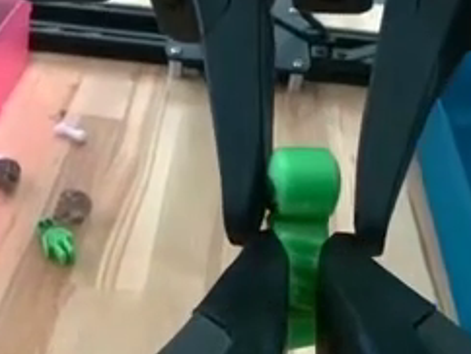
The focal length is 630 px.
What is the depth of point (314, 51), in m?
0.577
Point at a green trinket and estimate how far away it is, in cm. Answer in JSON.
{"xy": [296, 181], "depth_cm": 10.4}
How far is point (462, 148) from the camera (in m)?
0.519
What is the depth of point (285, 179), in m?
0.105
